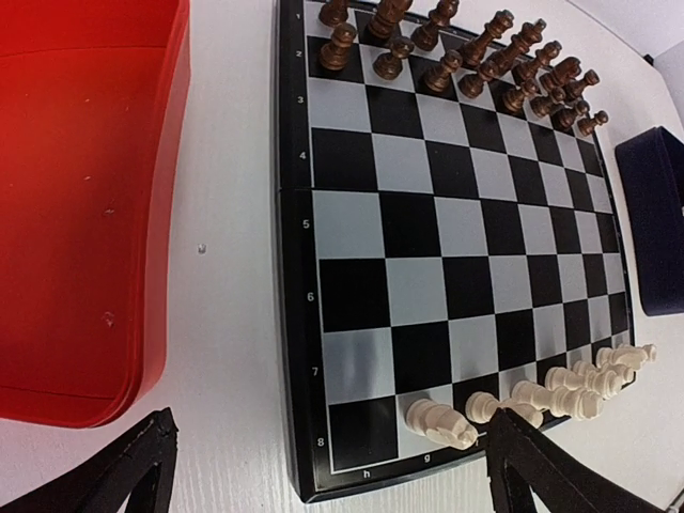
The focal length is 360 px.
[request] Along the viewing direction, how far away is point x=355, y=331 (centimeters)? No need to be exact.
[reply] approximately 16cm
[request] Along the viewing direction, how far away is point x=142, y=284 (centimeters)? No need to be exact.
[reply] approximately 9cm
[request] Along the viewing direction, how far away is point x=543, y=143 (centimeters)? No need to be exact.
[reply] approximately 22cm
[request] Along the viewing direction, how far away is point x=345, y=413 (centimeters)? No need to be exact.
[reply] approximately 15cm
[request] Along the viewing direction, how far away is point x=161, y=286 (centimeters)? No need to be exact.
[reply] approximately 13cm
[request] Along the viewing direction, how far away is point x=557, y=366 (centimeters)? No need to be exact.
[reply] approximately 19cm
